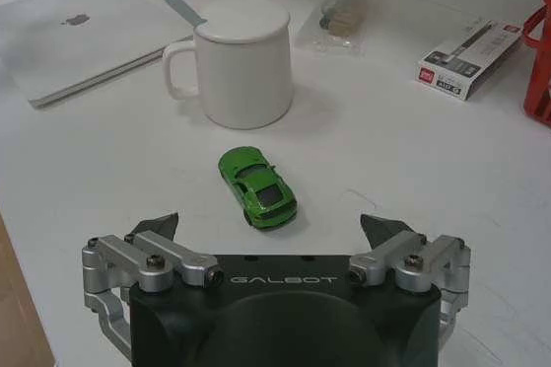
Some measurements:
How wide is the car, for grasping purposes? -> Around 0.04 m.
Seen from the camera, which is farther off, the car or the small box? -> The small box.
